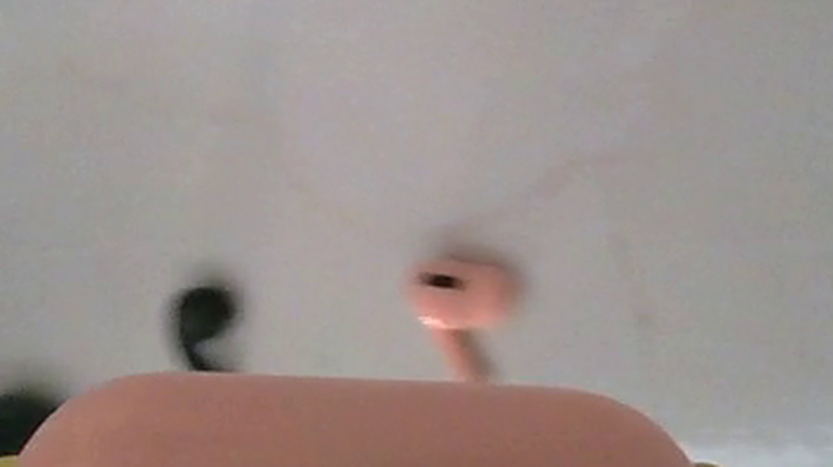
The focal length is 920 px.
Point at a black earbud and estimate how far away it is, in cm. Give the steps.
Position in the image: (207, 306)
Endpoints: (172, 326), (231, 326)
Size in pixels = 231 - 172 = 59 px
True size: about 1.5 cm
Distance from the camera = focal length * true size / size in pixels = 920 * 1.5 / 59 = 23.4 cm
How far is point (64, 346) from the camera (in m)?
0.259
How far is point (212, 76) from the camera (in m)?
0.220
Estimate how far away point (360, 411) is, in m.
0.070
